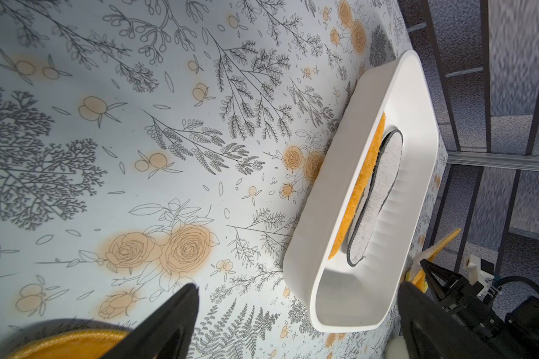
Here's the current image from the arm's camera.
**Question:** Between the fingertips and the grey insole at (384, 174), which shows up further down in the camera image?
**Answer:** the fingertips

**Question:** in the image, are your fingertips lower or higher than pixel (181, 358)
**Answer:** higher

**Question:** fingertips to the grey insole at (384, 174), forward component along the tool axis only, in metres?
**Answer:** 0.277

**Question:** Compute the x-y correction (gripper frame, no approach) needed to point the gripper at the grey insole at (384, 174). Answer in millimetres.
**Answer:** 166 to the right, 82 down

